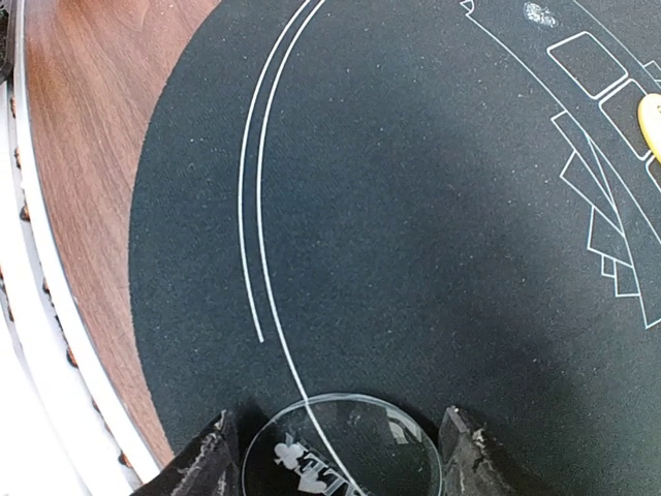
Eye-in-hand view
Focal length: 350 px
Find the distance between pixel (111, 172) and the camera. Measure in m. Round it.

0.13 m

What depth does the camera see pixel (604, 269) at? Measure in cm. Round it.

10 cm

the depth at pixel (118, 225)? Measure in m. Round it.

0.12 m

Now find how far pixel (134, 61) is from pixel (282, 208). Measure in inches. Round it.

5 in

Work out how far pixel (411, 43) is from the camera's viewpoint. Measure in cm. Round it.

13 cm

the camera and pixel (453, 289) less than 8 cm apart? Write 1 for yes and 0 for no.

0

